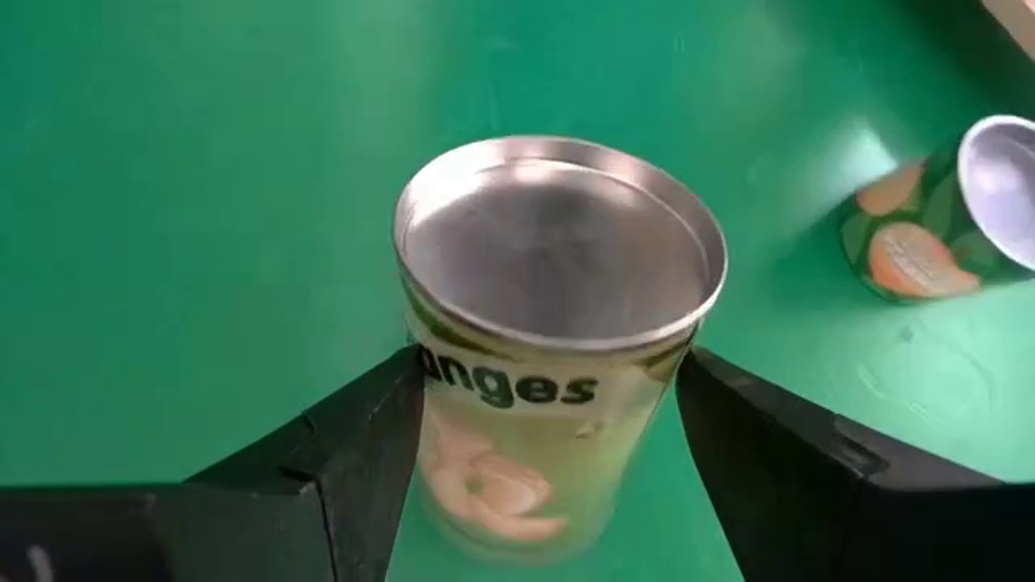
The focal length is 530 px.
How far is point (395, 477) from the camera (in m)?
0.09
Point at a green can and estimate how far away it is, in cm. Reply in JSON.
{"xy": [557, 324], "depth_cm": 10.1}
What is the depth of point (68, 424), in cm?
17.4
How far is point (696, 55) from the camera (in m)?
0.25
